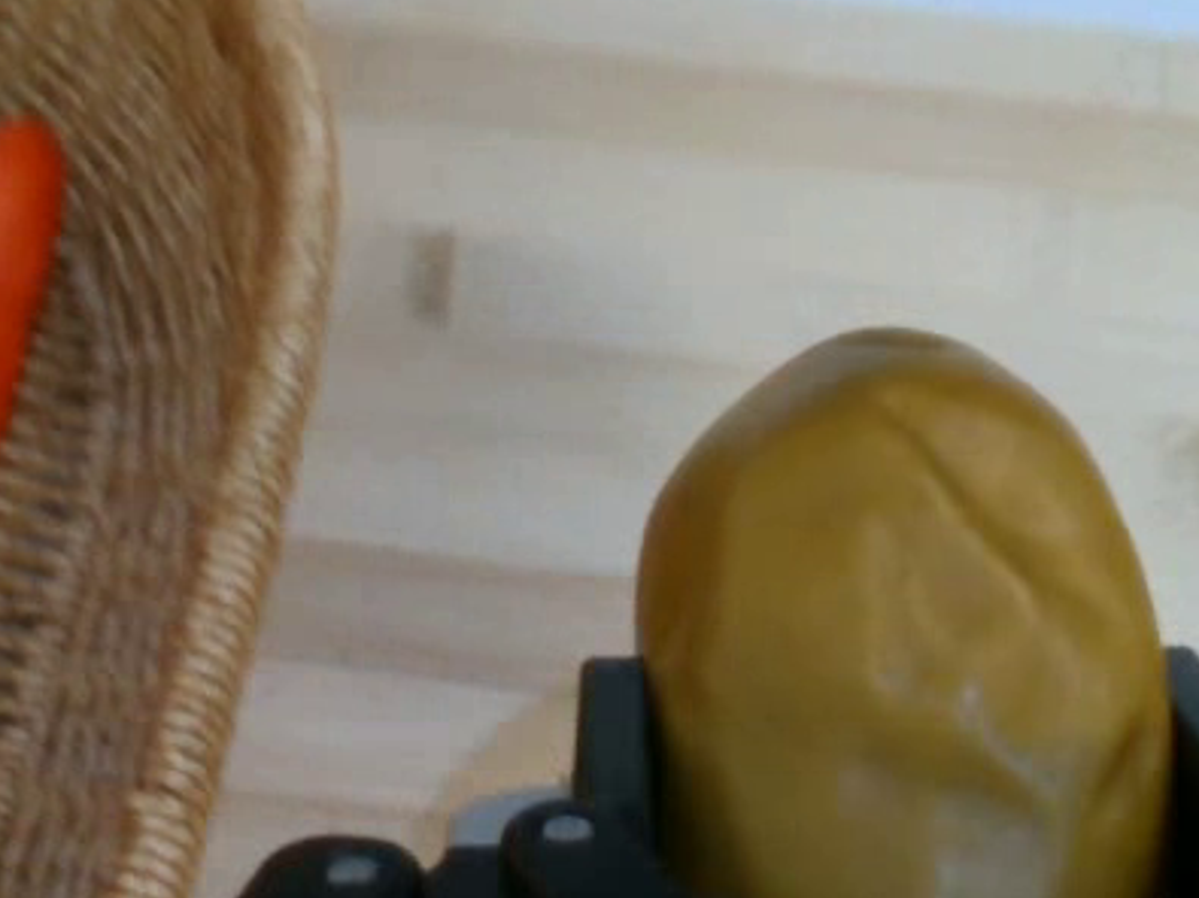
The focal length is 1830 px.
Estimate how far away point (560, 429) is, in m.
0.350
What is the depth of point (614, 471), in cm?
34.7
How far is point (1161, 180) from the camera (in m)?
0.378
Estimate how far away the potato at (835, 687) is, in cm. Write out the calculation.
Physical size ≈ 4.6 cm
Edges: (650, 696), (1166, 673)
Size in pixels = √((1166 − 650)² + (696 − 673)²) = 517 px
Distance = focal length × physical size ÷ size in pixels = 1830 × 4.6 ÷ 517 = 16.3 cm
